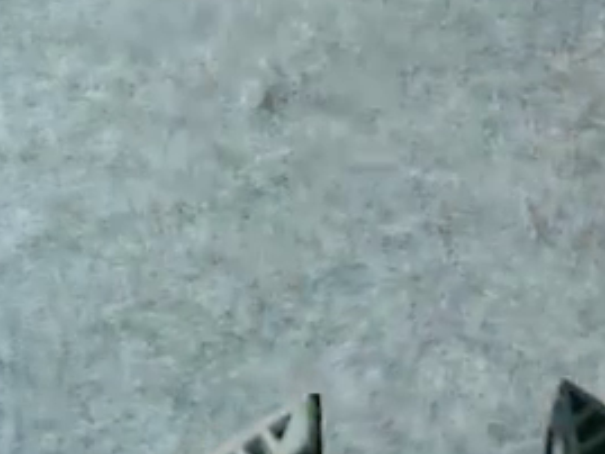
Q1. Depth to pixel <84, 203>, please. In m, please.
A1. 0.281 m

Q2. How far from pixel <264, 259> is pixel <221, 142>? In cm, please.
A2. 4.4 cm

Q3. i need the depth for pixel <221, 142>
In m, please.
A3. 0.289 m

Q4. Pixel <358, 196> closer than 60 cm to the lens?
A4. yes

